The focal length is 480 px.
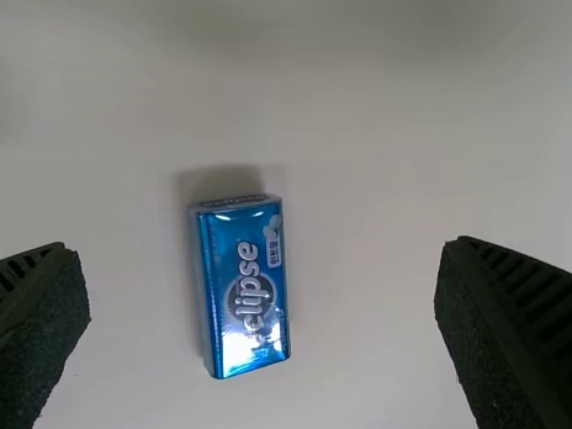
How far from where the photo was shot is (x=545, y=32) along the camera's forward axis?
0.288m

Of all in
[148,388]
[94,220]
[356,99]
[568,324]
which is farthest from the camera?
[356,99]

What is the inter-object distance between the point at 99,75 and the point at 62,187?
0.150ft

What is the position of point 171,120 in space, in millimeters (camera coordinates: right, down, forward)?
(-48, -39, 201)

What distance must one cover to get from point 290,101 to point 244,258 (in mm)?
76

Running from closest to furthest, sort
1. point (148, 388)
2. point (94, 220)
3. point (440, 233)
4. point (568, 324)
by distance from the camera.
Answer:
point (568, 324)
point (94, 220)
point (148, 388)
point (440, 233)

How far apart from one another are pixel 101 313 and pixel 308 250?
0.100 m

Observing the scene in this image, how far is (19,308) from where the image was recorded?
3.56 inches

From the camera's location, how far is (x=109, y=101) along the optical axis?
0.189 metres

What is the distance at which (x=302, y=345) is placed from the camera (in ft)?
0.826

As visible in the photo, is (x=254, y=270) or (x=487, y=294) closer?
(x=487, y=294)

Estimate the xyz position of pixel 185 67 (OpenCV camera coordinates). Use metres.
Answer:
(-0.042, -0.061, 0.200)

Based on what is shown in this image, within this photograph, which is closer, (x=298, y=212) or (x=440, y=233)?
(x=298, y=212)

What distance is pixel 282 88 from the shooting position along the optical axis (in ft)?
0.723

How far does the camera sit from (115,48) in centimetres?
18.7

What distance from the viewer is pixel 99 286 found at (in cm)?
20.1

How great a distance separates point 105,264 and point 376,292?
0.472 feet

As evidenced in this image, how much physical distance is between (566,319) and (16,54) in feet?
0.615

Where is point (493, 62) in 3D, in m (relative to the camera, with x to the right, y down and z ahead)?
(0.120, -0.088, 0.274)

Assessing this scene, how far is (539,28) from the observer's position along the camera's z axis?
285 millimetres

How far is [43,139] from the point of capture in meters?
0.182

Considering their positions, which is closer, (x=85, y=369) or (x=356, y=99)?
(x=85, y=369)

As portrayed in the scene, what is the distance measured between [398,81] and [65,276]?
0.643 feet
